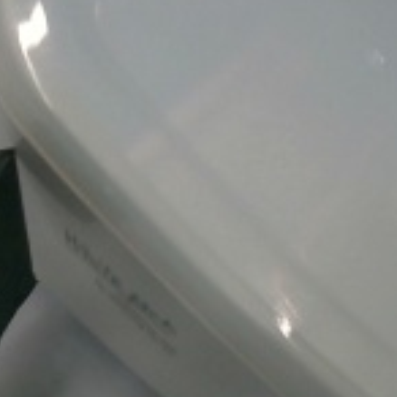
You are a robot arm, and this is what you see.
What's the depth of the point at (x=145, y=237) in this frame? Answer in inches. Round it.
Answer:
The distance between the lens and the point at (x=145, y=237) is 4 in.
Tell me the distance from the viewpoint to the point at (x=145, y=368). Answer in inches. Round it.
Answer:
The range from the camera to the point at (x=145, y=368) is 5 in.
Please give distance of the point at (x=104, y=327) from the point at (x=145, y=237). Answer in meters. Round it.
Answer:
The point at (x=104, y=327) and the point at (x=145, y=237) sit about 0.05 m from each other.
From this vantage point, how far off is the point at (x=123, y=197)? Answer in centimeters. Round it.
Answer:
The camera sees the point at (x=123, y=197) at a depth of 9 cm.
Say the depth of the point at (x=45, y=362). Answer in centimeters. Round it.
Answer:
In this image, the depth of the point at (x=45, y=362) is roughly 14 cm.
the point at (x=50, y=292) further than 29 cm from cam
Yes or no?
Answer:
no
